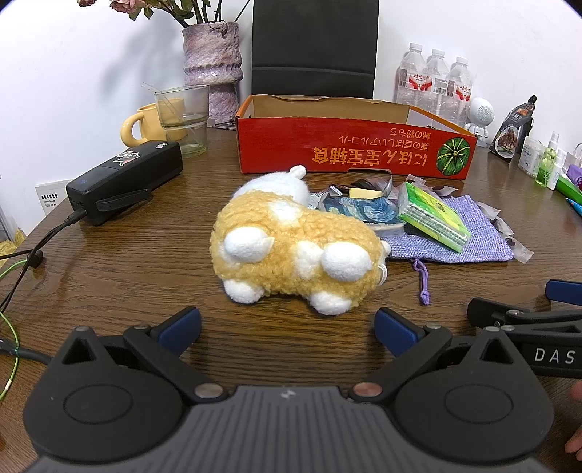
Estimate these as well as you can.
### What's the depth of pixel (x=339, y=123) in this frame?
It's 11 in away.

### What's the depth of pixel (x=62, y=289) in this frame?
It's 6 in away.

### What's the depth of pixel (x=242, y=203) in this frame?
It's 6 in away.

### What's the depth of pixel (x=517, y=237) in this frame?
It's 9 in away.

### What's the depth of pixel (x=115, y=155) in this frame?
It's 27 in away.

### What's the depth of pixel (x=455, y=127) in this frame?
It's 13 in away.

